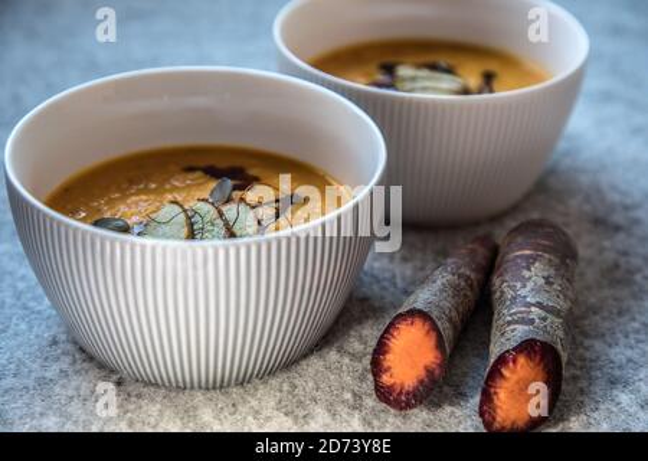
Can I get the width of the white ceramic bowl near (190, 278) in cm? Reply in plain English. About 13.3 centimetres across.
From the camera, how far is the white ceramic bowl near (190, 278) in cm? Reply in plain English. Around 58.6 centimetres.
